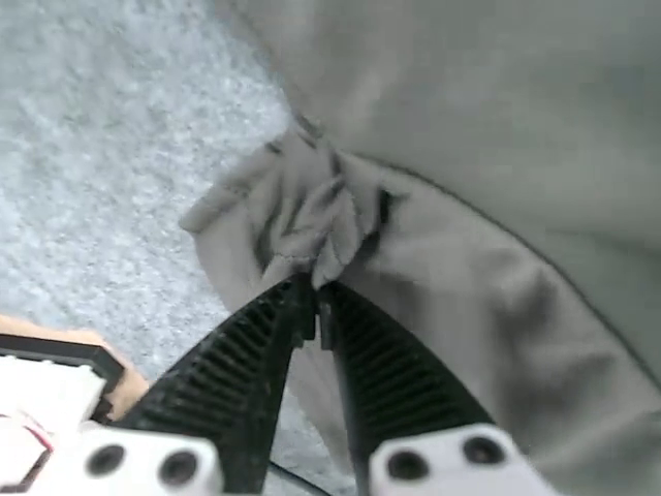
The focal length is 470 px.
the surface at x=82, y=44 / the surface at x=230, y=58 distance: 3.5 cm
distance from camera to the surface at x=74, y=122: 11.8 cm
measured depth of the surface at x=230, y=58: 10.3 cm
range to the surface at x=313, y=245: 12.3 cm
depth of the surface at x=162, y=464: 7.3 cm
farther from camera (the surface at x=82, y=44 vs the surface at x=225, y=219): the surface at x=225, y=219
